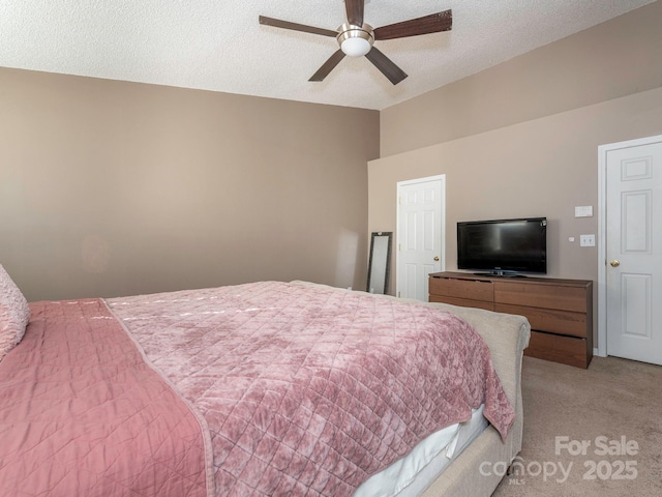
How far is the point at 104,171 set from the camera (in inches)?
149

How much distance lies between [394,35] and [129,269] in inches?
139

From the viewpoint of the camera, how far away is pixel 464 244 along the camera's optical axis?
4191mm

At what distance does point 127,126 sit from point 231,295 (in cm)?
273

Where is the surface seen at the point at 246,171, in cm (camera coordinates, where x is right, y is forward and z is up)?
(-110, 454, 100)

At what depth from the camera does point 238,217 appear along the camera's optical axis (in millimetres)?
4496

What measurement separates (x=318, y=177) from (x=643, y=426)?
4.18 m

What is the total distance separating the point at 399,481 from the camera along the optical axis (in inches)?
45.3

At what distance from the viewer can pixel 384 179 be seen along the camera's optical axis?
17.4 ft

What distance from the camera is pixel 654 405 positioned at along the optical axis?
7.68ft

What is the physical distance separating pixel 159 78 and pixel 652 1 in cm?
489

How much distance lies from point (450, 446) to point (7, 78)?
4871mm

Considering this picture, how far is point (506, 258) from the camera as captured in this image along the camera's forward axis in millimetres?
3809

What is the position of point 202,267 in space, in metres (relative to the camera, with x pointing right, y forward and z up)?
(-1.58, 4.27, -0.23)

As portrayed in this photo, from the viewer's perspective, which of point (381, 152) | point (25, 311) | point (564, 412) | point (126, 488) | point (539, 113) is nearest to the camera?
point (126, 488)

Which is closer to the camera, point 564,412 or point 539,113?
point 564,412

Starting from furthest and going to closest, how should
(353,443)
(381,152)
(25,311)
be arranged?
(381,152), (25,311), (353,443)

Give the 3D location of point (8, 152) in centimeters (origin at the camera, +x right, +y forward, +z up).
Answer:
(-317, 343, 94)

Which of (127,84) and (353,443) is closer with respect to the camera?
(353,443)

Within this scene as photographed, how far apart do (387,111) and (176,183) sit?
3355mm

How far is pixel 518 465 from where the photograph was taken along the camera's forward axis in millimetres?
1759

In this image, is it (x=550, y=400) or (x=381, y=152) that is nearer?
(x=550, y=400)

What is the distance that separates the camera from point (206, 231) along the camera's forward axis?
14.1 ft
